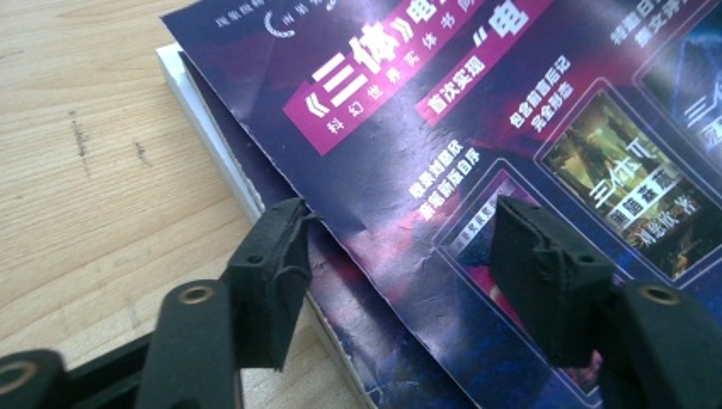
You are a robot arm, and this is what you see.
| 3D dist the spot at pixel (583, 331) to the spot at pixel (57, 184) (m) | 0.18 |
| 3D dist the spot at pixel (154, 70) to the spot at pixel (564, 74) (m) | 0.19 |
| 3D dist the spot at pixel (157, 149) to the spot at pixel (339, 253) (m) | 0.11 |
| distance camera to the spot at pixel (583, 331) (m) | 0.07 |
